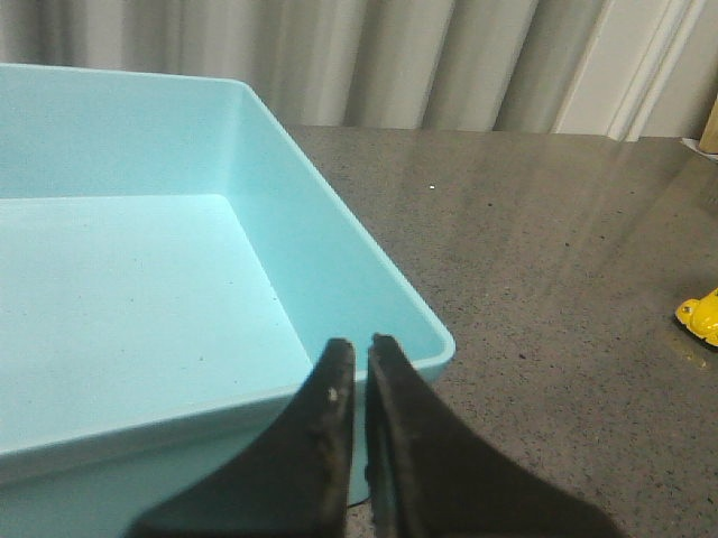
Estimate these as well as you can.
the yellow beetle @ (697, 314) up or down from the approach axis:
down
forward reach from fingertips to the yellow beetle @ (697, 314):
12.3 inches
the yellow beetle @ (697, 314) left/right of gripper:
right
